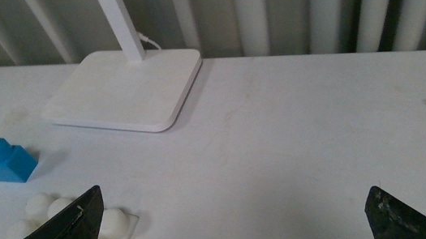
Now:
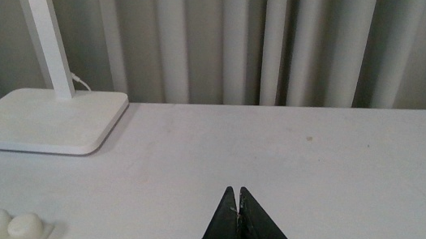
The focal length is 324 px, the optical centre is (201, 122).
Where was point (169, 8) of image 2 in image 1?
out of view
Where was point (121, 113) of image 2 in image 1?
[194, 75]
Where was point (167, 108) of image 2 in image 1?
[245, 63]
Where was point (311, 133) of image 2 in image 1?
out of view
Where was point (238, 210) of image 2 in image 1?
on the gripper
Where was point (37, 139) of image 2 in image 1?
[114, 116]
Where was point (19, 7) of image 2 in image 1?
out of view
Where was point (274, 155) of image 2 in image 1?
[378, 129]
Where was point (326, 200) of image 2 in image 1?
out of view
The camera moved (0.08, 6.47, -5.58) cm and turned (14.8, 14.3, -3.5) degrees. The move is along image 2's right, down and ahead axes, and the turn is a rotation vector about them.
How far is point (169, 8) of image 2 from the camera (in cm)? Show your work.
Match in image 1: out of view, so can't triangulate
Depth ≈ 50.7 cm
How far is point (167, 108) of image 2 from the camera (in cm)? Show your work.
Match in image 1: (245, 63)
Lens distortion: small
Corrected for the turn = (245, 63) rotated by (-14.8, -14.3, 3.5) degrees = (164, 148)
Parallax in y = 148 − 108 = 40 px
Pixels from centre = 148 − 122 = 26 px
Depth = (focal length × move down − pixels from centre × move ahead) / parallax = (324 × 6.47 − 26 × (-5.58)) / 40 = (2096.28 − (-145.08)) / 40 = 2241.36 / 40 = 56.0 cm
